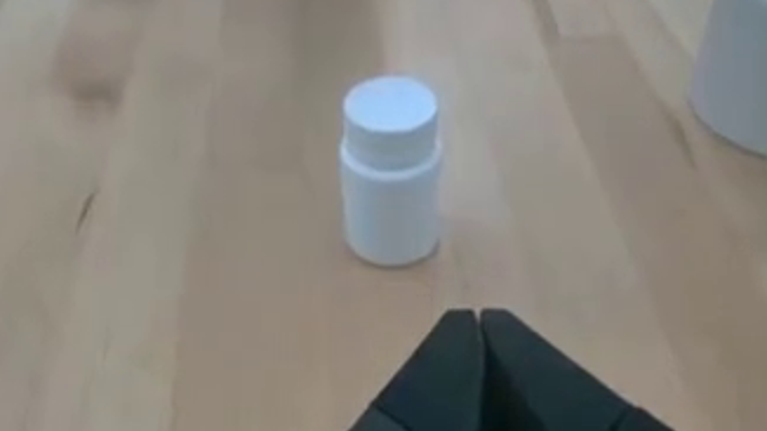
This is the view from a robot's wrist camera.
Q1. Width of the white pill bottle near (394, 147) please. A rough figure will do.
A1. Maybe 0.04 m.

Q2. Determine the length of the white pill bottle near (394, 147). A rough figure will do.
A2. Somewhere around 0.08 m.

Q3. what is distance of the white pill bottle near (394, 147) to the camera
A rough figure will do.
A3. Estimated at 0.28 m.

